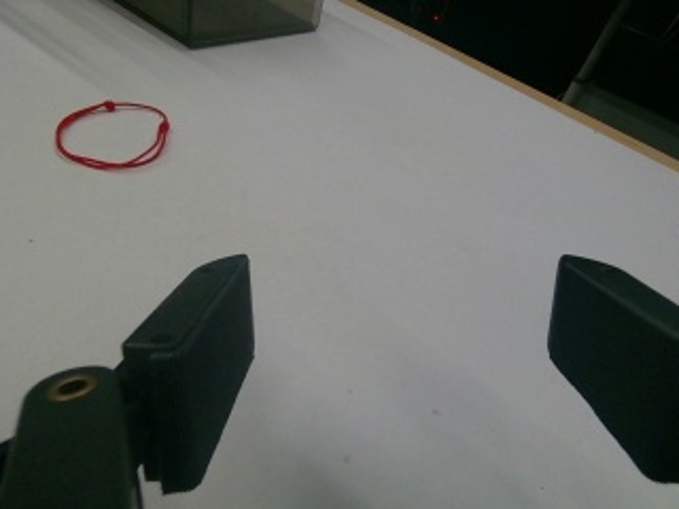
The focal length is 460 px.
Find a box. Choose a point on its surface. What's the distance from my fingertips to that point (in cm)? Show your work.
Where the fingertips would meet: pixel (398, 281), depth: about 11.2 cm
Box: pixel (204, 24), depth: about 30.8 cm
Ahead = object depth - fingertip depth = 30.8 - 11.2 = 19.6 cm
Right of the fingertips: about -11.5 cm
Down from the fingertips: about -16.1 cm
Total distance = sqrt(ahead^2 + right^2 + down^2) = sqrt(19.6^2 + (-11.5)^2 + (-16.1)^2) = 27.8 cm
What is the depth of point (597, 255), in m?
0.255
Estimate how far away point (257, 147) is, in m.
0.245
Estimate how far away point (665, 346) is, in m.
0.069
